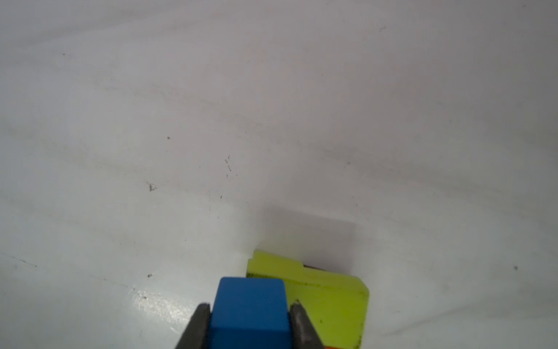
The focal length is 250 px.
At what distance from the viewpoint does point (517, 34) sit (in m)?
0.150

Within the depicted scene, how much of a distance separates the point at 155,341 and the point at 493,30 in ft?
0.852

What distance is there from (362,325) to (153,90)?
0.532 feet

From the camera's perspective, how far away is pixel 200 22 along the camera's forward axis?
0.137 metres

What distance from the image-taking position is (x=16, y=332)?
140mm

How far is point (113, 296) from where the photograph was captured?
14.3 cm

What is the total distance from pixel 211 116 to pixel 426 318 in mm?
170

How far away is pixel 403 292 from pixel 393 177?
6.5cm

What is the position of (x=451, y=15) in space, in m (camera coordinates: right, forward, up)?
(0.092, 0.147, 0.080)

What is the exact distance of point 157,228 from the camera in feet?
0.466

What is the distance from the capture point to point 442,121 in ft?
0.491

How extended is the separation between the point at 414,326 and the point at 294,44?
170 millimetres

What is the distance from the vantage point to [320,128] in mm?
145

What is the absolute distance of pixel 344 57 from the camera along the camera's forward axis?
0.144m

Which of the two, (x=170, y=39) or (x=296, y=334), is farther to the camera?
(x=170, y=39)

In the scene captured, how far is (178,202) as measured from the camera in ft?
0.465

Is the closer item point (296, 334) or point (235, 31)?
point (296, 334)

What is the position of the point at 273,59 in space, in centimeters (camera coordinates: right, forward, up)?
(-0.4, 14.1, 6.1)

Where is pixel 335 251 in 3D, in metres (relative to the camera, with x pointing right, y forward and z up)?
(0.032, 0.151, -0.043)

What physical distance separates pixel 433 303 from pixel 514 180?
0.079m

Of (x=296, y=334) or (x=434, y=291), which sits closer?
(x=296, y=334)
